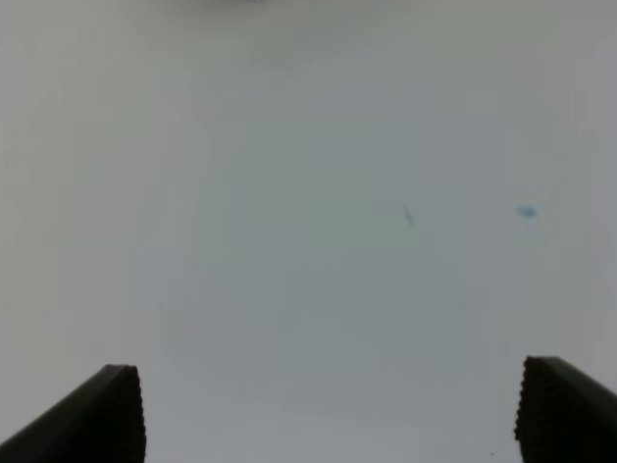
[INFO] additional distance point (0, 103) beyond point (312, 249): 8.4cm.
[INFO] closest to lens, point (33, 34) or point (488, 241): Point (488, 241).
[INFO] depth of point (423, 437): 37.7cm.
[INFO] point (241, 116) depth (from camera): 44.0cm.
[INFO] sensor-to-point (320, 240) distance: 41.2cm.
